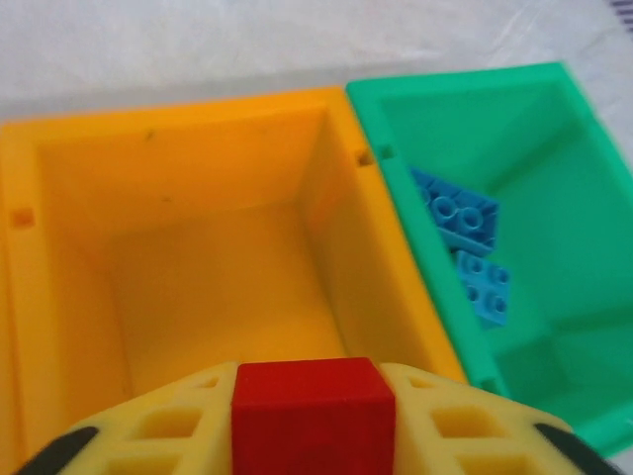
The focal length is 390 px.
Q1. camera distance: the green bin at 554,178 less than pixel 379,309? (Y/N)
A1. N

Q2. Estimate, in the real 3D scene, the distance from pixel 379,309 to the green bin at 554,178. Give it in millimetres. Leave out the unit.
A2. 127

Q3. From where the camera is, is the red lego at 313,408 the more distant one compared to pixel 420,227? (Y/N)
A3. N

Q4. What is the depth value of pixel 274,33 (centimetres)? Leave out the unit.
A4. 26.2

